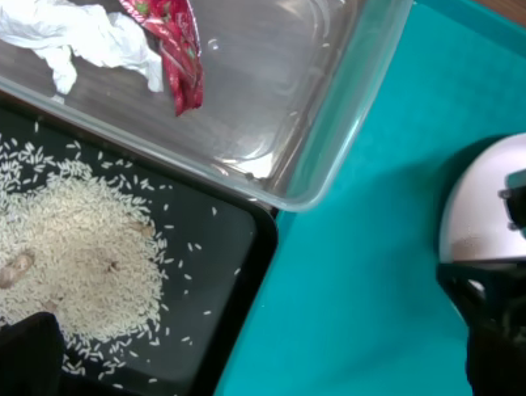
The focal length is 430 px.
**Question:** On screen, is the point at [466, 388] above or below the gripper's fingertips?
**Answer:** Below

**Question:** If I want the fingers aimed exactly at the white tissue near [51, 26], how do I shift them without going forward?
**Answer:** Left 13.8 cm, up 4.5 cm

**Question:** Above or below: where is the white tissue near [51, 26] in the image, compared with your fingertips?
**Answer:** Above

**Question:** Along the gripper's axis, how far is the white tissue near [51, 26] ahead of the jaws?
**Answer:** 21.6 cm

